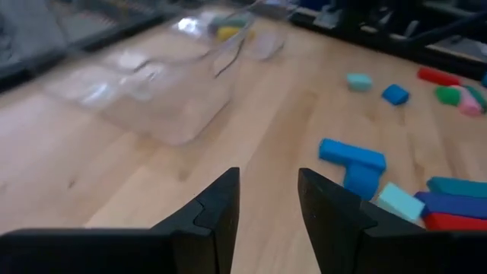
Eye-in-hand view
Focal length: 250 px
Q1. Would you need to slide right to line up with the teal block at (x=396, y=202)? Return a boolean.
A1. true

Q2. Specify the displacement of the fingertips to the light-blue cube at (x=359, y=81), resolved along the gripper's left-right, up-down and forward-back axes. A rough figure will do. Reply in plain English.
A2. Shift 18cm to the right, 1cm up and 33cm forward.

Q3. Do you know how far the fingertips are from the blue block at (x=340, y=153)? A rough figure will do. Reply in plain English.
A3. 20cm in a straight line.

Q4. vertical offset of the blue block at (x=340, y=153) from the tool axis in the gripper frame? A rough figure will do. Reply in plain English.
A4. The up/down move of the end effector in its own frame that lines it up with the blue block at (x=340, y=153) is 6cm down.

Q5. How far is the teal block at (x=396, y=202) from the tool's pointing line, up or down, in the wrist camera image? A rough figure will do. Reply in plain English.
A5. Looks like 8cm down.

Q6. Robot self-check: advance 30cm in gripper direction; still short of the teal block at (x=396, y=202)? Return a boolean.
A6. false

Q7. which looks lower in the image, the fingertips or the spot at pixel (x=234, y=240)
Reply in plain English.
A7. In the image, the spot at pixel (x=234, y=240) appears lower than the fingertips.

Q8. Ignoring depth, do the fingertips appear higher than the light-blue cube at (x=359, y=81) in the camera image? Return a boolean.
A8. False.

